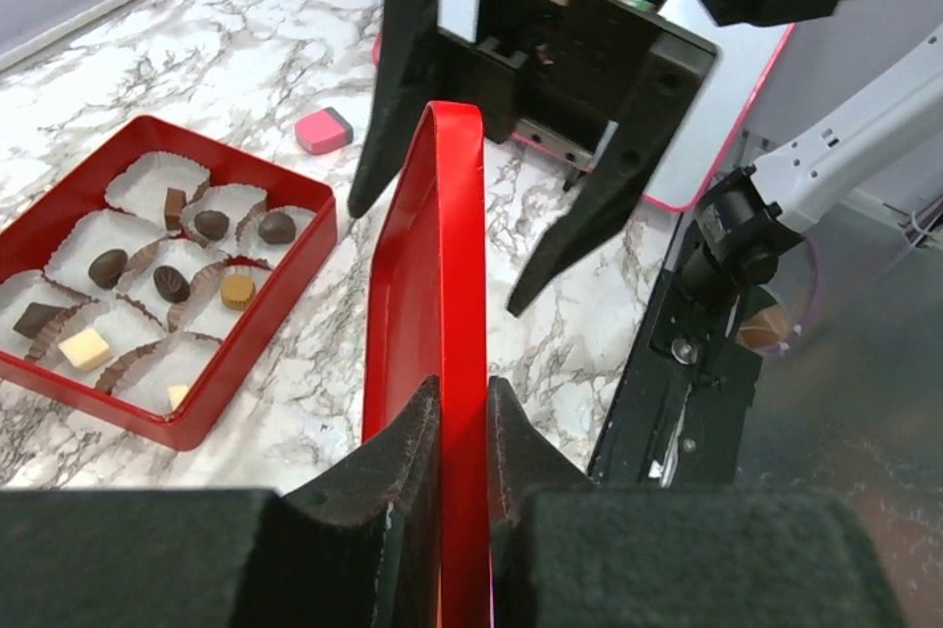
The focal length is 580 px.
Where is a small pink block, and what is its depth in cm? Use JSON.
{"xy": [323, 130], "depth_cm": 61.6}
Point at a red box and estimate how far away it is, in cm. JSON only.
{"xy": [19, 252], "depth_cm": 45.3}
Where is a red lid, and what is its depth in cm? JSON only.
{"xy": [445, 292], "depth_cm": 12.8}
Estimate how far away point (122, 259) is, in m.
0.487
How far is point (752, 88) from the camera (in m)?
0.604
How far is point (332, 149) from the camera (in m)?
0.628
